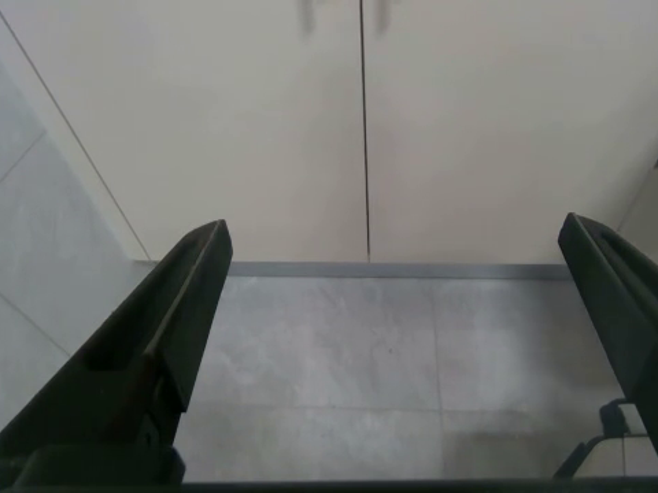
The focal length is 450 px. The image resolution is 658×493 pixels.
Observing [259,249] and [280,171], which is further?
[259,249]

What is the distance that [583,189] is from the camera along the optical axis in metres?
0.628

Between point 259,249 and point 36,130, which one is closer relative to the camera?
point 36,130

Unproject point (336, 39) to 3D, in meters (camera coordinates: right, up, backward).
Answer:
(0.009, 0.229, -0.497)

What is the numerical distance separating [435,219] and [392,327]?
0.219 metres

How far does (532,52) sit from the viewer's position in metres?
0.488

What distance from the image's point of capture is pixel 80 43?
0.524m

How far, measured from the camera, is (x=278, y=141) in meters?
0.605

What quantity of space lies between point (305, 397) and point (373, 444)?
0.429ft

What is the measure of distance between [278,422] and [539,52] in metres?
0.618

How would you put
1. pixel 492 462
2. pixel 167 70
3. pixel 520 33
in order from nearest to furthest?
pixel 520 33
pixel 167 70
pixel 492 462

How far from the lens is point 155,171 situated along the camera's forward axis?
65.5 centimetres

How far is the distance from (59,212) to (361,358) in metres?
0.499

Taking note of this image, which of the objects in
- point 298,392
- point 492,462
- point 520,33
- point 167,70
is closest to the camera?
point 520,33

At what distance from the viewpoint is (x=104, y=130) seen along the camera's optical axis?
608 mm

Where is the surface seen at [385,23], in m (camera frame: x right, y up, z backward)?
(0.062, 0.239, -0.479)

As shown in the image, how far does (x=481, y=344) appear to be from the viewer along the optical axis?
0.763 m

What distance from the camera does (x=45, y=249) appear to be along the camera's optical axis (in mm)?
626

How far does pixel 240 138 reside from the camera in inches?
23.83

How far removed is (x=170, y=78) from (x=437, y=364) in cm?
57.7

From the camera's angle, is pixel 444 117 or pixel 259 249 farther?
pixel 259 249

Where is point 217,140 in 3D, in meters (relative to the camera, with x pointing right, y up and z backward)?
(-0.147, 0.141, -0.610)

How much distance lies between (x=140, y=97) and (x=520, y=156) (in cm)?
49.5
